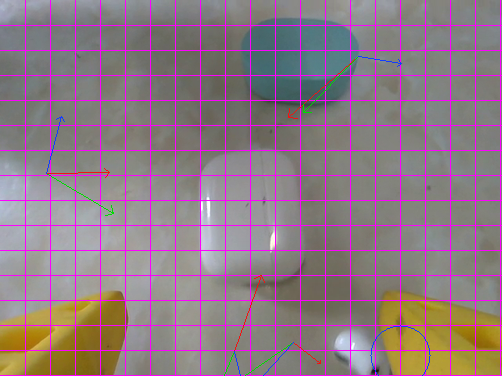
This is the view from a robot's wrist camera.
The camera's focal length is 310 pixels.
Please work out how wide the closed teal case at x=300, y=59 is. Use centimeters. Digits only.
5.6
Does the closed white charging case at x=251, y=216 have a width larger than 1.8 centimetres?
Yes
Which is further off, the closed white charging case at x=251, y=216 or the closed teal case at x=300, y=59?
closed teal case
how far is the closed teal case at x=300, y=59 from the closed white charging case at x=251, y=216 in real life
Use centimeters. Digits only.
8.2
